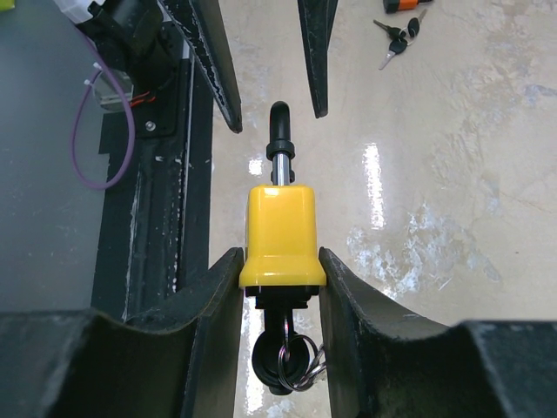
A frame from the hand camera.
Between the surface at (46,198) and the surface at (316,325), the object deeper in the scene is the surface at (46,198).
The z-distance from the camera to the surface at (473,291) is 37.5 cm.
distance from the surface at (316,325) to the surface at (362,99) is roughly 29.6 cm
The surface at (474,54) appears at a camera distance of 45.2 cm.
As the crow flies, the surface at (412,248) to the surface at (46,198) is 49.9 cm.
From the viewpoint of this photo, the surface at (362,99) is 45.9 cm away.
The distance between the lens and the surface at (412,248) is 39.7 cm.
The distance from the camera to the surface at (248,49) is 50.8 cm.
